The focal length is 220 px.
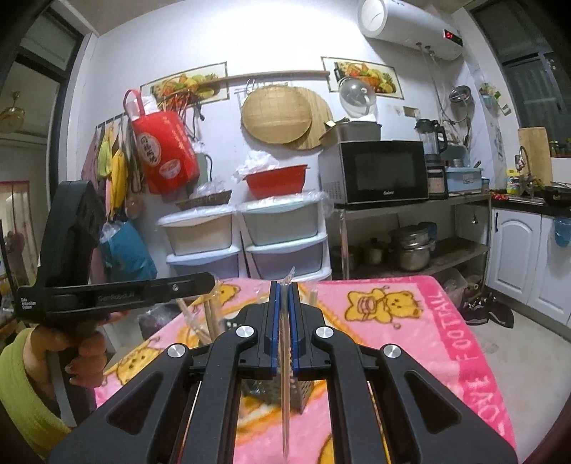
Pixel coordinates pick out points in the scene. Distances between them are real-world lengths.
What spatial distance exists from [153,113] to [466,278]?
2.017 m

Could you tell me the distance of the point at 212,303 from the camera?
192 millimetres

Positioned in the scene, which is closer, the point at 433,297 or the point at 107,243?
the point at 433,297

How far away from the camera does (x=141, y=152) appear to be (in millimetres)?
798

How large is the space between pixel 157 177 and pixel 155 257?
0.495m

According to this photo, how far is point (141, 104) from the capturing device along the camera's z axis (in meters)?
0.681

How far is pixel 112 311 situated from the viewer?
3.75 inches

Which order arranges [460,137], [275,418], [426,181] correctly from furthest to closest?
[460,137] → [426,181] → [275,418]

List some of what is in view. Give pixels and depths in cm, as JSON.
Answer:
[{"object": "wrapped chopstick", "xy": [284, 393], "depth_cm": 11.3}]

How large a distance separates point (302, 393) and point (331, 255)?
0.927 m

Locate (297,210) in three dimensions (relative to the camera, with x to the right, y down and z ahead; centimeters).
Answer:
(5.3, -9.5, 83.9)

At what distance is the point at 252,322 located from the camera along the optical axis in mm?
88

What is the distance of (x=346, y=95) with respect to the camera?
1092 mm

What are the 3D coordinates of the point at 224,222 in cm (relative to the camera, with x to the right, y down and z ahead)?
(-24.2, -5.2, 87.7)

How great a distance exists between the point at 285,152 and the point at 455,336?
110.5cm

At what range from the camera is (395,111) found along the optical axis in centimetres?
116.9

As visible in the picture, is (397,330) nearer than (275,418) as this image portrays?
No

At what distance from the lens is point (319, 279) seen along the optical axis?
2.944 ft
